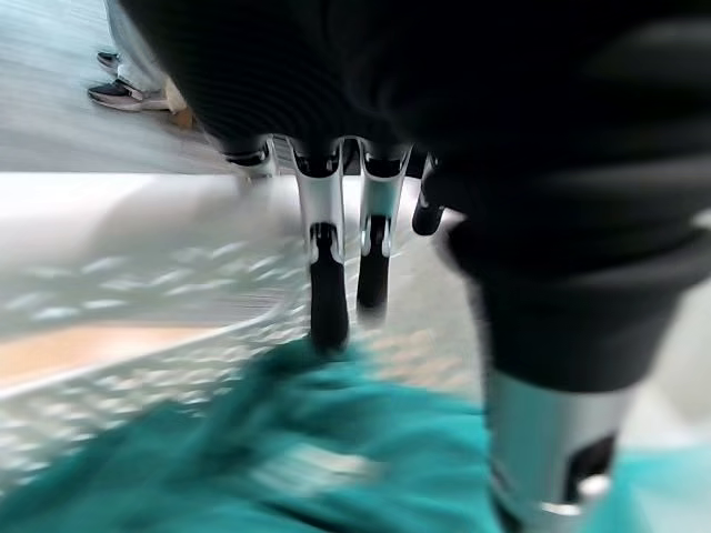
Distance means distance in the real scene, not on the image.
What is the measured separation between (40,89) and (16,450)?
3.600 ft

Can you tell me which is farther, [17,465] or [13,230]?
[13,230]

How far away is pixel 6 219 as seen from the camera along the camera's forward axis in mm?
151

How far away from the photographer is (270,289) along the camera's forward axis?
0.517ft

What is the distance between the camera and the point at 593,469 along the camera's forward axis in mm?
69

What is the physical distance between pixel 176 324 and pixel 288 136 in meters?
0.082

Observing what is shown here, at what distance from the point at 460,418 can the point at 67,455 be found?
0.151 meters

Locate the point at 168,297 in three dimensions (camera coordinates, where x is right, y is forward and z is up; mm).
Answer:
(-73, 130, -4)

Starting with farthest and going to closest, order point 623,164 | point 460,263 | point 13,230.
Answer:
point 13,230, point 460,263, point 623,164

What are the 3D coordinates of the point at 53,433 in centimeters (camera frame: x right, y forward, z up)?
(-8.9, 9.9, -4.2)

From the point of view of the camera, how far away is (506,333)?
0.063m

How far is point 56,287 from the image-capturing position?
11.6 cm

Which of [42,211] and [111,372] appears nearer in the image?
[111,372]

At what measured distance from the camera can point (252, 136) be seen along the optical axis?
0.269ft

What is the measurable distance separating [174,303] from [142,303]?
0.010 metres

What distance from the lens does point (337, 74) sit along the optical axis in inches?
2.43

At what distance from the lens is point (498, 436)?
74mm

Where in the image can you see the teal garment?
(334, 444)
